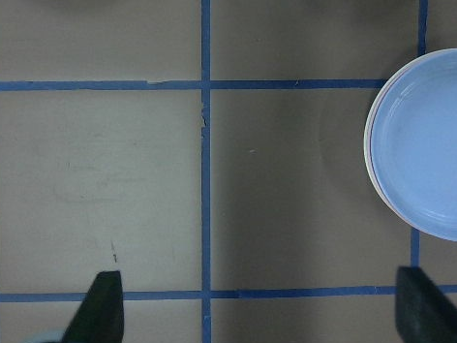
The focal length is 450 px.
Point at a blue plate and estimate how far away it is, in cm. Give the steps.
Pixel: (447, 125)
Opposite edges: (446, 50), (446, 238)
Span in the image = 238 - 50 = 188 px
Actual span: about 20.4 cm
Distance = focal length * actual span / span in the image = 450 * 20.4 / 188 = 48.8 cm
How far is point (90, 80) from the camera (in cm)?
49.8
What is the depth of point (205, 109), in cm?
50.6
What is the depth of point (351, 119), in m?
0.512
